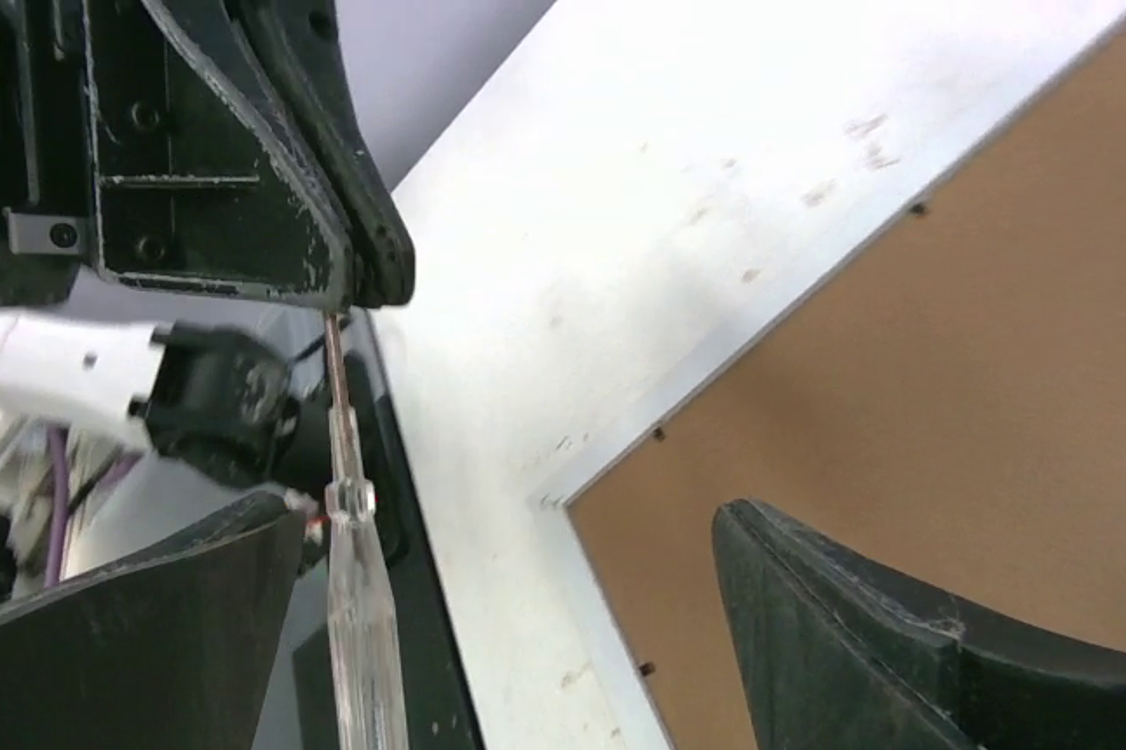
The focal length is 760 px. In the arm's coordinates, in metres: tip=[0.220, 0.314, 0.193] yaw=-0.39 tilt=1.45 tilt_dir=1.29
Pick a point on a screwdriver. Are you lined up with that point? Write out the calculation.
Screwdriver: pixel (363, 606)
Going straight down, the gripper lands at: (842, 659)
Offset right in the picture ≈ -0.029 m
Offset up in the picture ≈ -0.016 m (measured in the arm's xy plane; from this camera angle, the point appears above the landing spot)
Picture right, in the arm's axes = (cos(yaw), sin(yaw)) = (cos(-0.39), sin(-0.39)) = (0.925, -0.380)
Picture up, in the arm's axes = (-sin(yaw), cos(yaw)) = (0.380, 0.925)
Move = offset right · picture right + offset up · picture up = -0.029 · (0.925, -0.380) + (-0.016) · (0.380, 0.925) = (-0.033, -0.004) m
Goal = tip + move = (0.220, 0.314) + (-0.033, -0.004) = (0.187, 0.310) m
Distance to move = √((-0.033)² + (-0.004)²) = 0.033 m
Lined up (within 0.02 m)? 0.033 ≥ 0.02, so no
